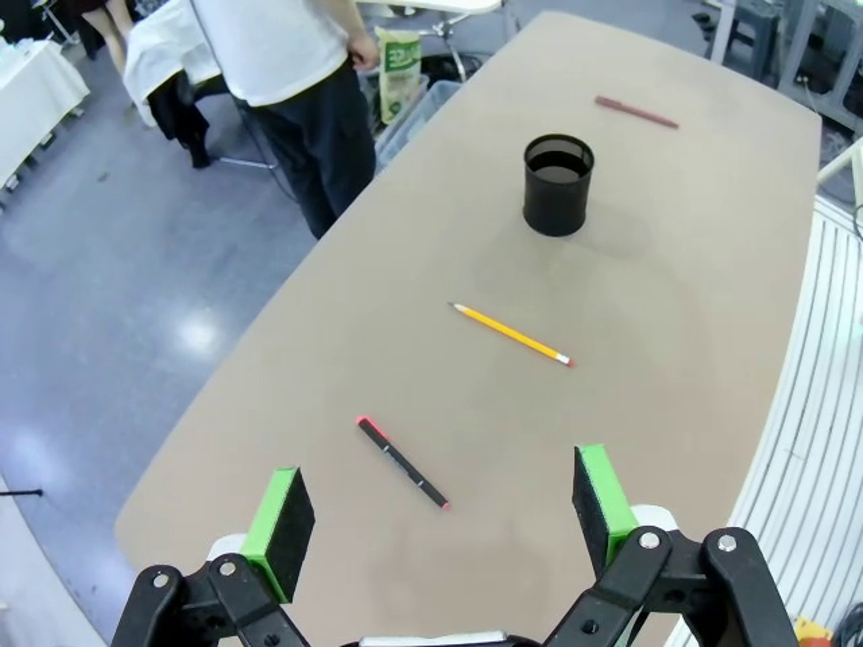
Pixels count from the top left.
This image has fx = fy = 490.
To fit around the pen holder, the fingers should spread 0.074 meters.
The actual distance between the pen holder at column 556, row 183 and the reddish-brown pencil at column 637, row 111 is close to 0.312 meters.
